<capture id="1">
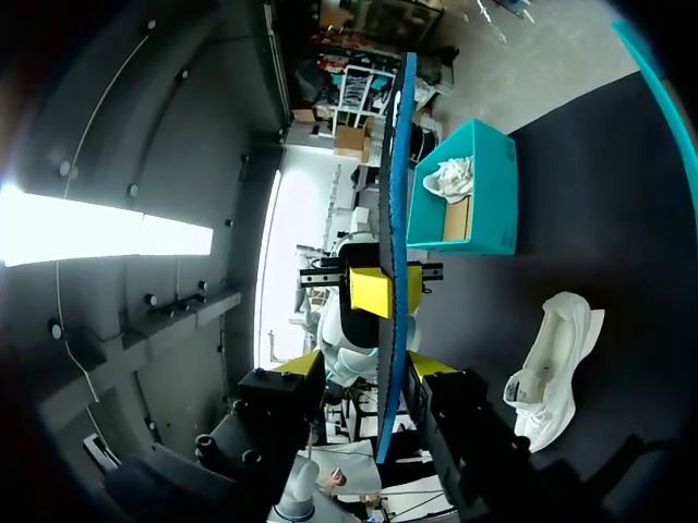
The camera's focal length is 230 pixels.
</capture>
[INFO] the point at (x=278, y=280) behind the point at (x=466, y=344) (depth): 4.1 meters.
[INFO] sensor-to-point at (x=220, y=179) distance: 3.4 meters.
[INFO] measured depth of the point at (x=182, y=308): 2.5 meters.
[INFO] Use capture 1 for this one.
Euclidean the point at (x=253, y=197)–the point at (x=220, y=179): 1.0 meters.
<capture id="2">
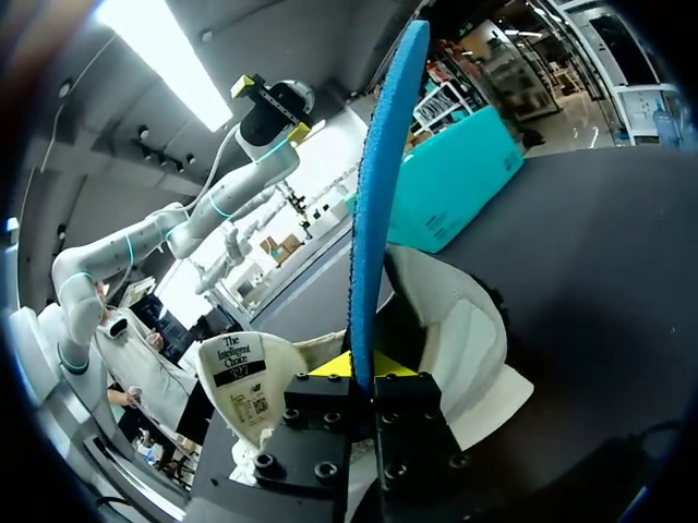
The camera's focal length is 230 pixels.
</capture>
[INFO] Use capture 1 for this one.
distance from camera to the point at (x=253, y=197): 4.4 meters.
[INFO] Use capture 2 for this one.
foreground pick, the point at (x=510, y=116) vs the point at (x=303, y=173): The point at (x=510, y=116).
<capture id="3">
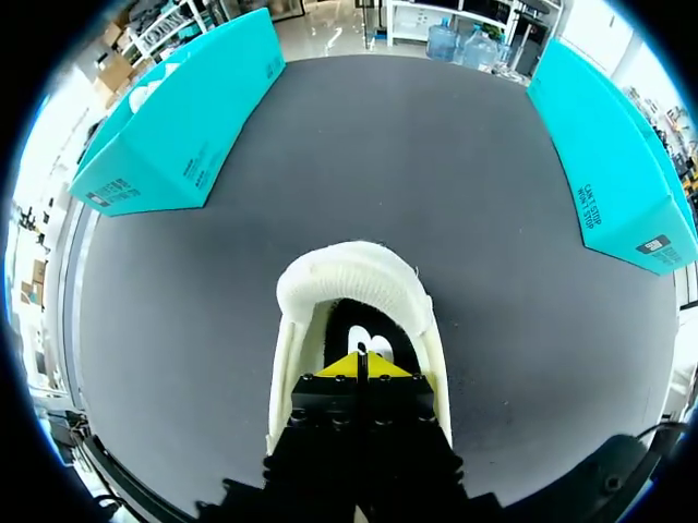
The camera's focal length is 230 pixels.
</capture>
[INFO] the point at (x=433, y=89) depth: 0.2 meters.
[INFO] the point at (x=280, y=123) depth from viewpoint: 0.2 meters.
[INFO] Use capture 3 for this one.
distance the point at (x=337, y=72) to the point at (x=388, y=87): 0.1 meters.
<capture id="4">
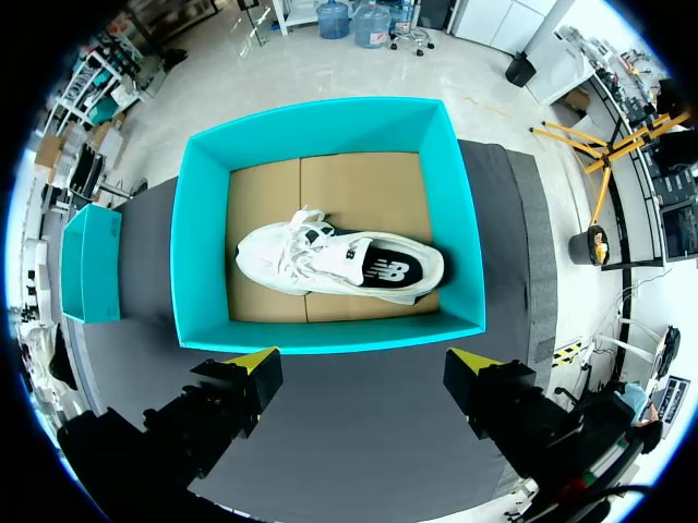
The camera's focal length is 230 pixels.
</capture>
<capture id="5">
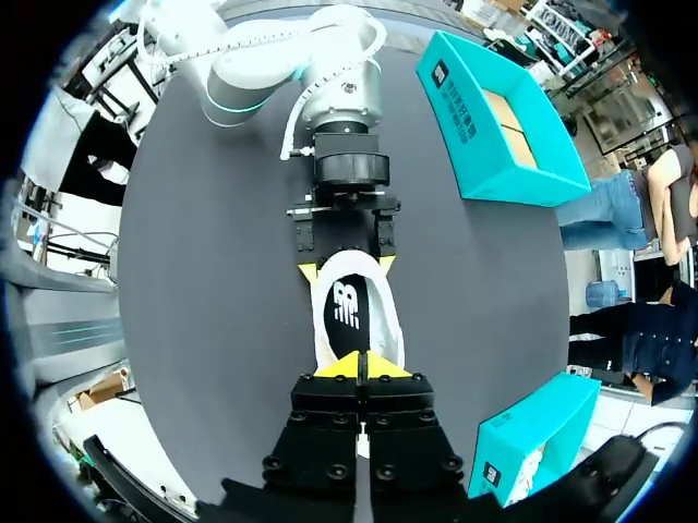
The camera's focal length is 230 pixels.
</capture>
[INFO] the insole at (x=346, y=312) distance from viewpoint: 0.3 meters.
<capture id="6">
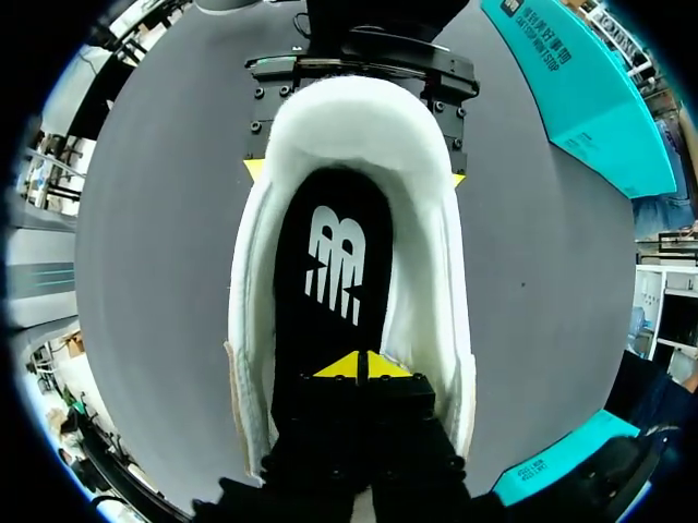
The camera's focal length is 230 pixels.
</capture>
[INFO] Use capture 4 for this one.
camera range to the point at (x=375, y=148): 0.4 meters.
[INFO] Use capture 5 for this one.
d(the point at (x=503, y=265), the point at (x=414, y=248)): 0.2 meters.
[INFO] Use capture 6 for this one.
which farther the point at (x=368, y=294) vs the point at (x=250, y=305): The point at (x=368, y=294).
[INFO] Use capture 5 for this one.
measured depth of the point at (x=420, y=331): 0.3 meters.
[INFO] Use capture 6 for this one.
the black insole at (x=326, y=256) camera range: 0.1 meters.
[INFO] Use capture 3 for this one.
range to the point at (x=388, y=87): 0.2 meters.
